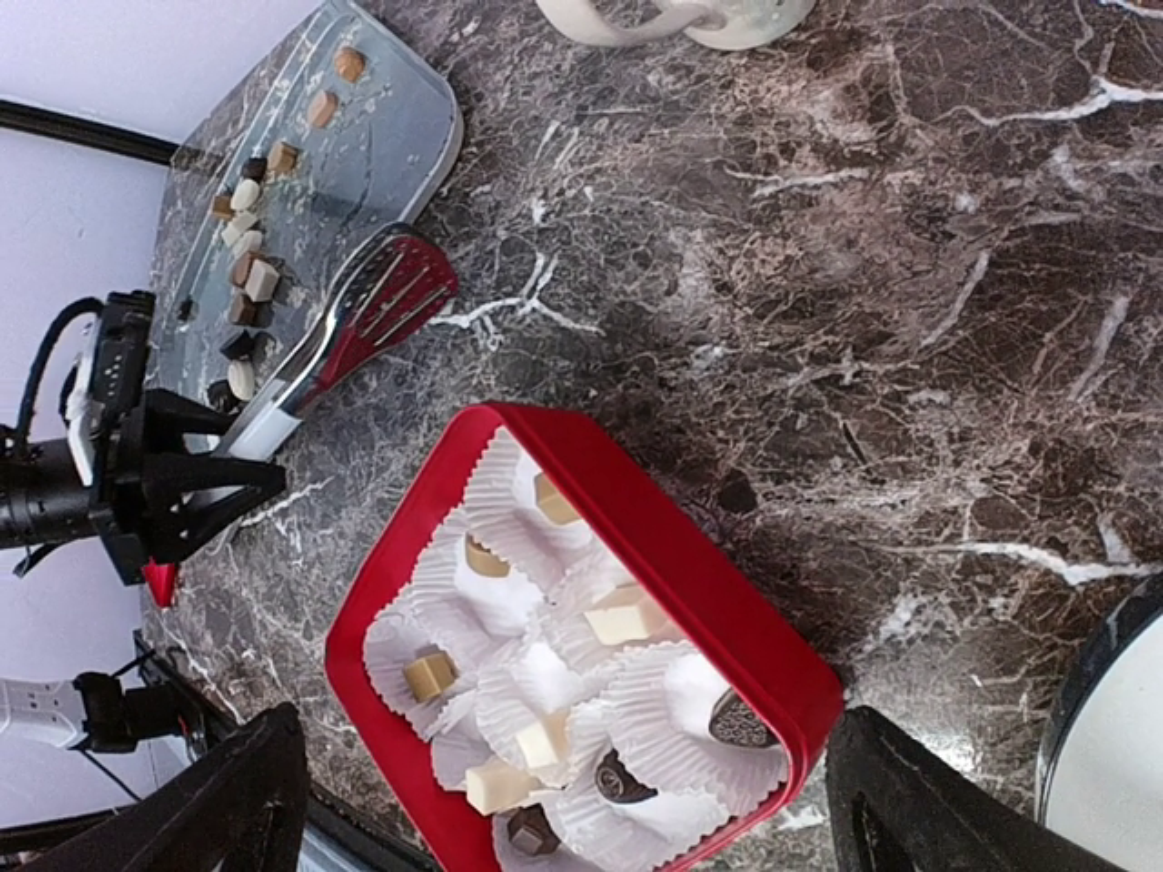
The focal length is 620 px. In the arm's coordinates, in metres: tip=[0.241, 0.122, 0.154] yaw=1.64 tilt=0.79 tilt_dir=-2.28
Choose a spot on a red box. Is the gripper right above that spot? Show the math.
Red box: pixel (776, 673)
Where the gripper would land: (802, 601)
Gap right in the picture: about 0.002 m
Gap up in the picture: about -0.016 m
Picture right, in the arm's axes = (cos(yaw), sin(yaw)) = (cos(1.64), sin(1.64)) = (-0.069, 0.998)
Picture up, in the arm's axes = (-sin(yaw), cos(yaw)) = (-0.998, -0.069)
Move = gap right * picture right + gap up * picture up = 0.002 * (-0.069, 0.998) + (-0.016) * (-0.998, -0.069) = (0.016, 0.003) m
Target = tip + move = (0.241, 0.122) + (0.016, 0.003) = (0.257, 0.125) m
Distance to move = sqrt(0.016^2 + 0.003^2) = 0.016 m
Lined up (within 0.02 m)? 0.016 < 0.02, so yes
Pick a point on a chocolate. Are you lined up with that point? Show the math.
Chocolate: pixel (615, 782)
Where the gripper would land: (802, 601)
Gap right in the picture: about -0.070 m
Gap up in the picture: about -0.081 m
Picture right, in the arm's axes = (cos(yaw), sin(yaw)) = (cos(1.64), sin(1.64)) = (-0.069, 0.998)
Picture up, in the arm's axes = (-sin(yaw), cos(yaw)) = (-0.998, -0.069)
Move = gap right * picture right + gap up * picture up = -0.070 * (-0.069, 0.998) + (-0.081) * (-0.998, -0.069) = (0.086, -0.064) m
Target = tip + move = (0.241, 0.122) + (0.086, -0.064) = (0.327, 0.058) m
Distance to move = sqrt(0.086^2 + (-0.064)^2) = 0.107 m
Lined up (within 0.02 m)? 0.107 >= 0.02, so no
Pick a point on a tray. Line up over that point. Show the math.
Tray: pixel (373, 168)
Where the gripper would land: (802, 601)
Gap right in the picture: about -0.260 m
Gap up in the picture: about 0.255 m
Picture right, in the arm's axes = (cos(yaw), sin(yaw)) = (cos(1.64), sin(1.64)) = (-0.069, 0.998)
Picture up, in the arm's axes = (-sin(yaw), cos(yaw)) = (-0.998, -0.069)
Move = gap right * picture right + gap up * picture up = -0.260 * (-0.069, 0.998) + 0.255 * (-0.998, -0.069) = (-0.237, -0.277) m
Target = tip + move = (0.241, 0.122) + (-0.237, -0.277) = (0.004, -0.155) m
Distance to move = sqrt((-0.237)^2 + (-0.277)^2) = 0.365 m
Lined up before the move (within 0.02 m)? 0.365 >= 0.02, so no
